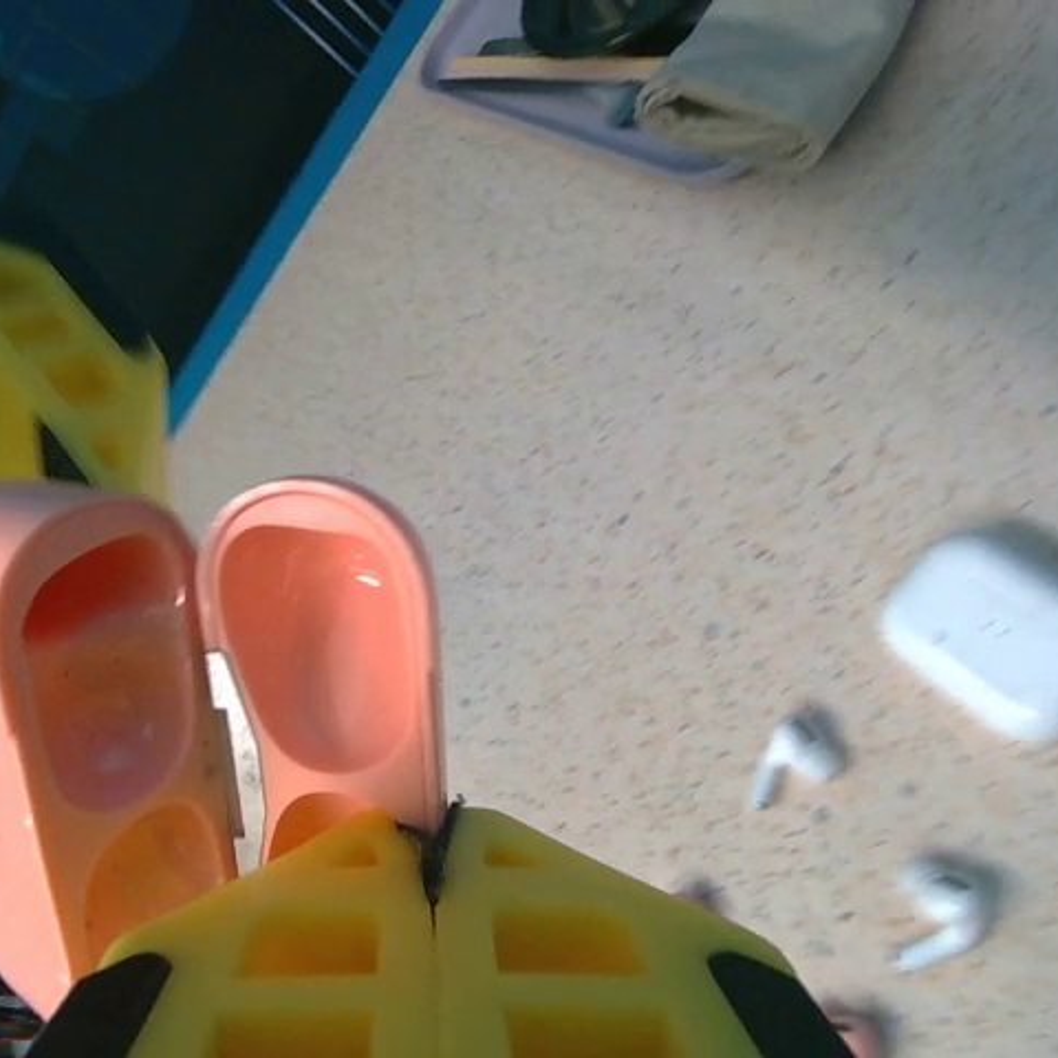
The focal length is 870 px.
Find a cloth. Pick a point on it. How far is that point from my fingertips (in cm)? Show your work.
Where the fingertips would meet: pixel (436, 858), depth ~ 9.3 cm
Cloth: pixel (761, 87), depth ~ 31.6 cm
Forward = object depth - fingertip depth = 31.6 - 9.3 = 22.3 cm
Right of the fingertips ~ 12.3 cm
Down from the fingertips ~ -20.1 cm
Total distance = sqrt(forward**2 + right**2 + down**2) = sqrt(22.3**2 + 12.3**2 + (-20.1)**2) = 32.4 cm
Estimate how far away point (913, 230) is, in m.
0.31
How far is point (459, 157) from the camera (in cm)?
53.1
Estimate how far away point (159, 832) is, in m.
0.10
